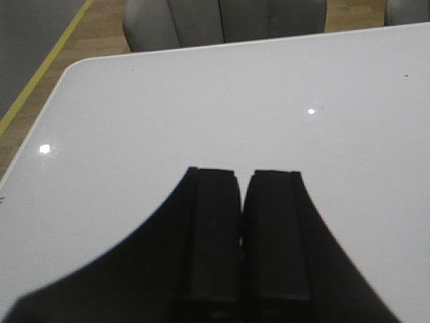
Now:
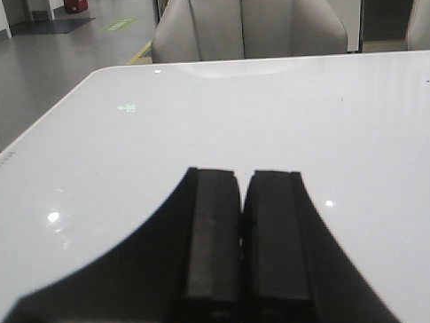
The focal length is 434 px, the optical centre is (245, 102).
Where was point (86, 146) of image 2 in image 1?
[73, 184]
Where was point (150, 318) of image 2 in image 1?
on the gripper
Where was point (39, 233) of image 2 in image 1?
hidden
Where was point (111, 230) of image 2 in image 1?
hidden
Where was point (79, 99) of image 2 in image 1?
[56, 110]
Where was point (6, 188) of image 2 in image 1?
[2, 248]
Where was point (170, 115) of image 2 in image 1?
[152, 133]
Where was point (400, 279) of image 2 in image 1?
out of view
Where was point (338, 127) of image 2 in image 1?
[318, 147]
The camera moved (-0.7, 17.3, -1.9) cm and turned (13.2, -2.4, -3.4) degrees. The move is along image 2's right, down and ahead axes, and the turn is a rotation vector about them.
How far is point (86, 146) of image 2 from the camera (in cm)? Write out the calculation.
In image 1: (73, 184)
Lens distortion: small
With the camera's turn undone = (73, 184) rotated by (-13.2, 2.4, 3.4) degrees = (75, 281)
Shift in y = 281 - 146 = 135 px
Pixels from centre = 281 - 102 = 179 px
Depth = (focal length * move down - pixels from centre * move ahead) / shift = (434 * 17.3 - 179 * (-1.9)) / 135 = (7508.2 - (-340.1)) / 135 = 7848.3 / 135 = 58.1 cm
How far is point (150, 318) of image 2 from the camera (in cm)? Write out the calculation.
In image 1: it moves with the camera, so can't triangulate
Depth ≈ 6.2 cm
